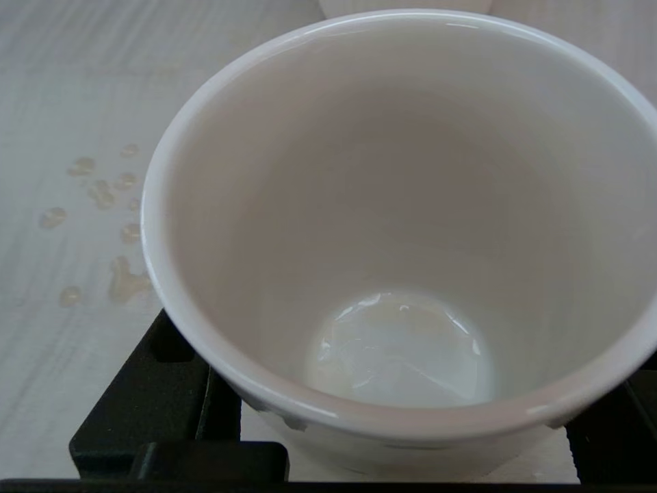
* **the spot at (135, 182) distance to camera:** 20.8 centimeters
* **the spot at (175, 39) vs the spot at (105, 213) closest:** The spot at (105, 213)
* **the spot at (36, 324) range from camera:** 18.4 centimeters
